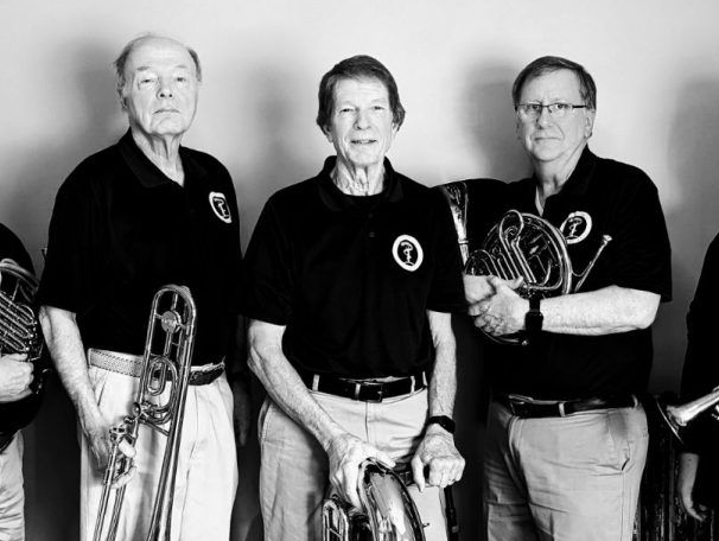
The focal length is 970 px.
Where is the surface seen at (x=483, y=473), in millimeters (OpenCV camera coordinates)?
(411, 679, 3218)

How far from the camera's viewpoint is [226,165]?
3297mm

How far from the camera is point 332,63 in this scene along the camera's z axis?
3296 mm

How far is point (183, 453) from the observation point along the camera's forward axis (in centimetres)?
265

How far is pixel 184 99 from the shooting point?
270cm

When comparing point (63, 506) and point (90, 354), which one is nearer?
point (90, 354)

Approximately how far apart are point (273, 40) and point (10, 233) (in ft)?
3.58

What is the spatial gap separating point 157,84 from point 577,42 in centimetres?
148

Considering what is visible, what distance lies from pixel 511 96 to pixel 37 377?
177cm

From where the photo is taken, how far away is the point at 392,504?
2.12m

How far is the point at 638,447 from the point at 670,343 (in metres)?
0.71

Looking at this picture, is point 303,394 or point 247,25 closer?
point 303,394

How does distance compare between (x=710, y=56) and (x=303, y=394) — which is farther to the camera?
(x=710, y=56)

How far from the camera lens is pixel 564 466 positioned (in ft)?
8.94

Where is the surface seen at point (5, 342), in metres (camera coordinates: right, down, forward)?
(-0.96, 0.19, 2.56)

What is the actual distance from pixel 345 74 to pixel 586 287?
2.97ft

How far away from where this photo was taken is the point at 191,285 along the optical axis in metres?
2.68

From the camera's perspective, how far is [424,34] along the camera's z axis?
331 cm

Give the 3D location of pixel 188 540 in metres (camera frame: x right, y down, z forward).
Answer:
(-0.48, 0.76, 2.67)

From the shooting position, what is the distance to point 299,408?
257cm

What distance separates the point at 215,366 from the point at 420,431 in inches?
24.1
